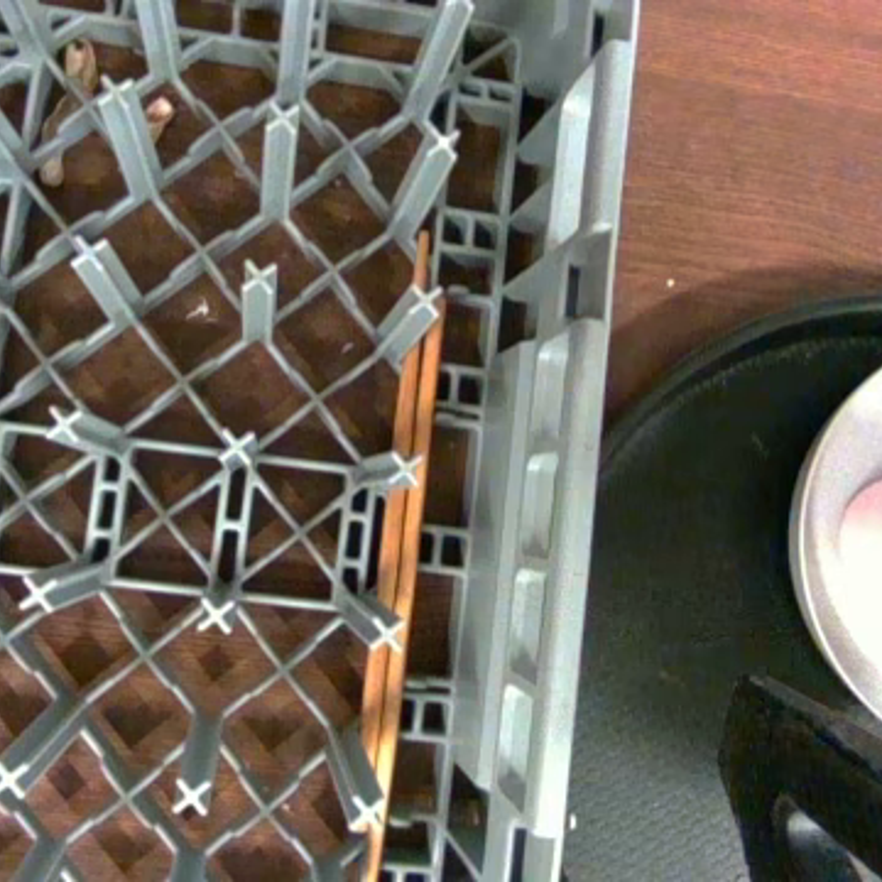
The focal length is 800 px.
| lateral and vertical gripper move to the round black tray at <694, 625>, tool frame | 0.157 meters right; 0.154 meters down |
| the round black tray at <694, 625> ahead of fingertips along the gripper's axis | 0.208 meters |
